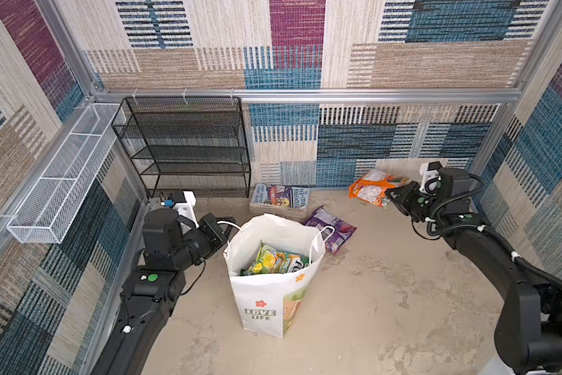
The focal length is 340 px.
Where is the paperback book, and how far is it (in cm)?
(285, 196), 119.3 cm
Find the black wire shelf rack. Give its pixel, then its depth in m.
(167, 134), 1.076 m
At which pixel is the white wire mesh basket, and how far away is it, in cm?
(82, 148), 86.1 cm
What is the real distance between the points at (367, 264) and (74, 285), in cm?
81.0
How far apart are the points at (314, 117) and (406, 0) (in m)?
0.39
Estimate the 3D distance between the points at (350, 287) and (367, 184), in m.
0.30
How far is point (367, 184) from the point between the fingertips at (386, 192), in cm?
7.5
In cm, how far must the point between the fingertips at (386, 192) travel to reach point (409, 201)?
10.4
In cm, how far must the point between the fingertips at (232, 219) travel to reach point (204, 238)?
11.4
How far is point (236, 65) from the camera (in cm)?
91.9
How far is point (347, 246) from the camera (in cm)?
107.7
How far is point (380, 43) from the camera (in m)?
0.89
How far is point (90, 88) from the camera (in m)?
0.93
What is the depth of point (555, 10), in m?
0.82
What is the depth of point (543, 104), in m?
0.90
